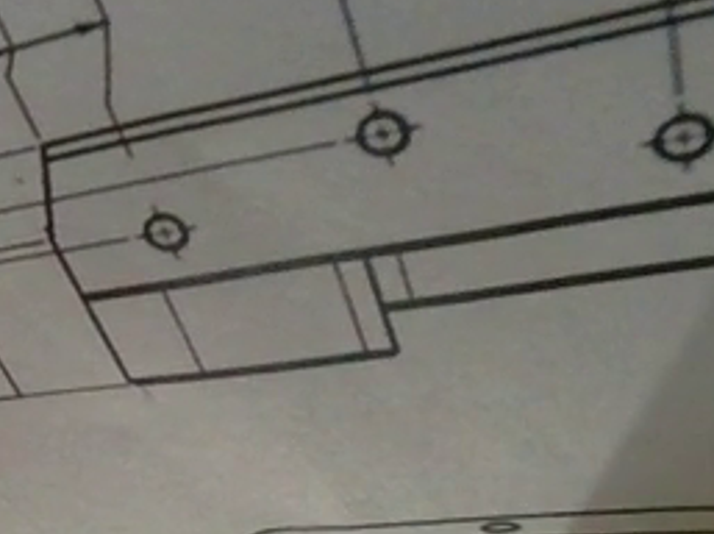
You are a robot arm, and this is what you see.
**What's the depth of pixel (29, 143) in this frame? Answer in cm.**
approximately 6.1 centimetres

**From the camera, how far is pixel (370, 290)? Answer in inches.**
approximately 2.5 inches

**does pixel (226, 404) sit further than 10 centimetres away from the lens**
no

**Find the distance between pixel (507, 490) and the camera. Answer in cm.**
approximately 7.3 centimetres

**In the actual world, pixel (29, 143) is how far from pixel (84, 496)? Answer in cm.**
approximately 3.0 centimetres

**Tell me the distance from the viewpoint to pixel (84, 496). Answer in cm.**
approximately 7.9 centimetres

